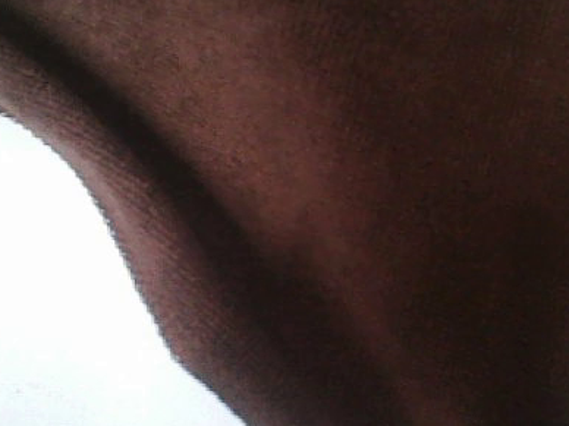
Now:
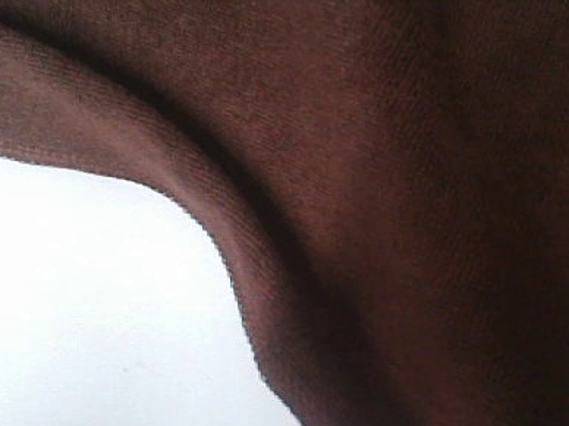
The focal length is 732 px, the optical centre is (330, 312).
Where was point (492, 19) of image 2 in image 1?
out of view
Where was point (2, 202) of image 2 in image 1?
out of view
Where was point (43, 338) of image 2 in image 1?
out of view
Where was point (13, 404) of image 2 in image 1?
out of view
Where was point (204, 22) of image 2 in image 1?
out of view
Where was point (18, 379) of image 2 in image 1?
out of view
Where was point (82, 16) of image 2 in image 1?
out of view
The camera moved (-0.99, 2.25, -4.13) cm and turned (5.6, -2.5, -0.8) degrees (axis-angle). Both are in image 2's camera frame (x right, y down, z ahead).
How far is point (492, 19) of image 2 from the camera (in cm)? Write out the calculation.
Match in image 1: out of view, so can't triangulate
Depth by eye ≈ 16.6 cm
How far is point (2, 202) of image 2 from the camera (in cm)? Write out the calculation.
Match in image 1: out of view, so can't triangulate
Depth by eye ≈ 21.6 cm
